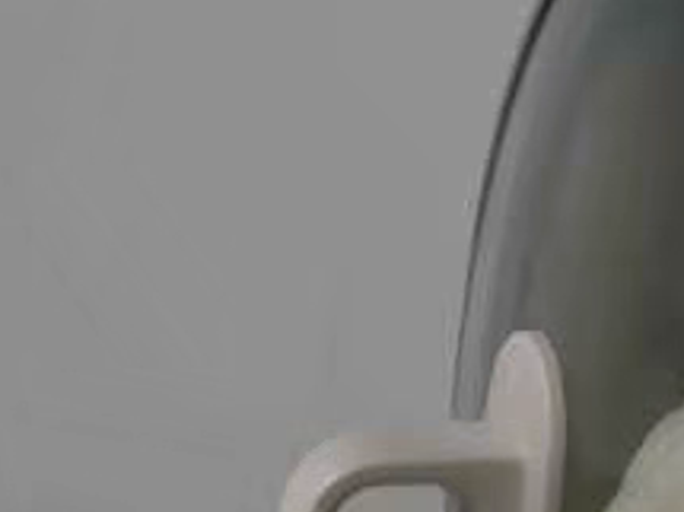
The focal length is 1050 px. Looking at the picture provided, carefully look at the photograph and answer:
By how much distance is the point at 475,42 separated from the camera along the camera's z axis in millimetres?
502

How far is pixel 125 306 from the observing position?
487mm

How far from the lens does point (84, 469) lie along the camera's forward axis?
1.599ft

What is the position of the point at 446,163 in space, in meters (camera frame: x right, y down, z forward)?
(0.048, -0.042, 0.503)

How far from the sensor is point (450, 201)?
50.4 cm

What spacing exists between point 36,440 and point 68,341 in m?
0.050

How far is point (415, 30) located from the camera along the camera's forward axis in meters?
0.499

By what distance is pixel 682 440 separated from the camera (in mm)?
257

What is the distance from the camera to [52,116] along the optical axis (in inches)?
18.88

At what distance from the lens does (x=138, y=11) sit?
482mm

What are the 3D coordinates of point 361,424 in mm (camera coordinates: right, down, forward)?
(8, 82, 502)

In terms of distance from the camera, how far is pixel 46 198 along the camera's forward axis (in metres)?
0.481

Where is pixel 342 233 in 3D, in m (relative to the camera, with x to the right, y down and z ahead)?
(-0.001, -0.010, 0.498)
